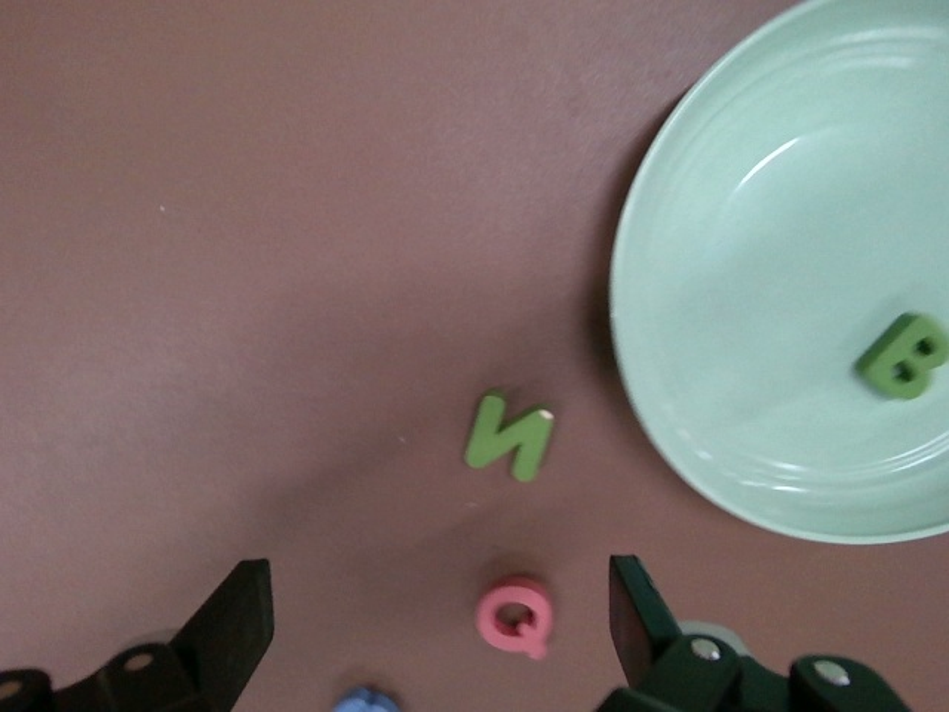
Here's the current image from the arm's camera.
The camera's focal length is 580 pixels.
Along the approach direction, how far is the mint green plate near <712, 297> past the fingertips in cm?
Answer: 6.7 centimeters or so.
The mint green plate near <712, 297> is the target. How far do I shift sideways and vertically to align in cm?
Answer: Move the gripper 10.3 centimeters right and 7.6 centimeters up.
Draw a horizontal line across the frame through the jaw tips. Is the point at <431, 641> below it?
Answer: Yes.
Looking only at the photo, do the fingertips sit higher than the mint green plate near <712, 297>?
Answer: No.
